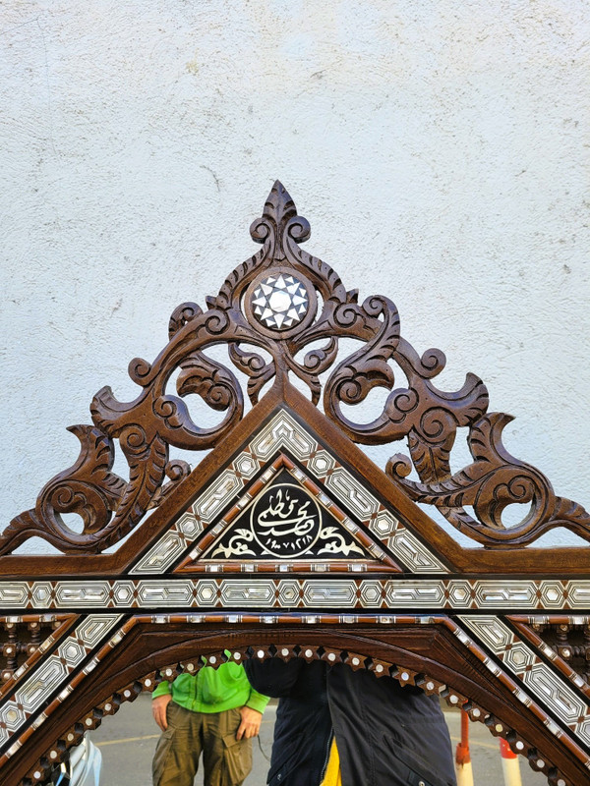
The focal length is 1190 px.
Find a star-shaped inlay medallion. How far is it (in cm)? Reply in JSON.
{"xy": [280, 302], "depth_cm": 160.8}
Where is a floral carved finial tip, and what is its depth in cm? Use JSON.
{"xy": [278, 216], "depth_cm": 163.8}
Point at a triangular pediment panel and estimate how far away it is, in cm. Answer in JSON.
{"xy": [280, 489], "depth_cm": 157.1}
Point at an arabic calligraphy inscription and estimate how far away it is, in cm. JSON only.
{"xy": [285, 528], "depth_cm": 156.3}
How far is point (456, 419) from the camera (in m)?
1.558
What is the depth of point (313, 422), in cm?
158.6
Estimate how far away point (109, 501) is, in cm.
160.6
